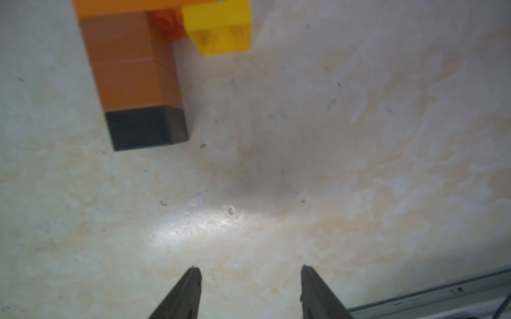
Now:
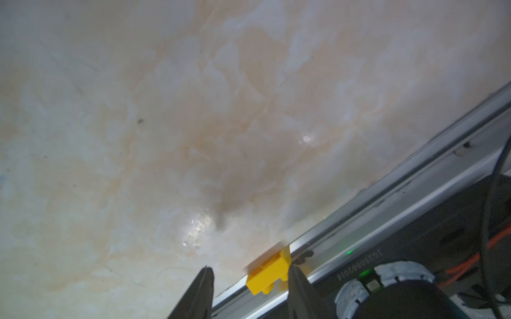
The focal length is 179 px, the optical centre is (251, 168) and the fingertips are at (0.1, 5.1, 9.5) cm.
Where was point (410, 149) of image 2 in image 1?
[435, 282]
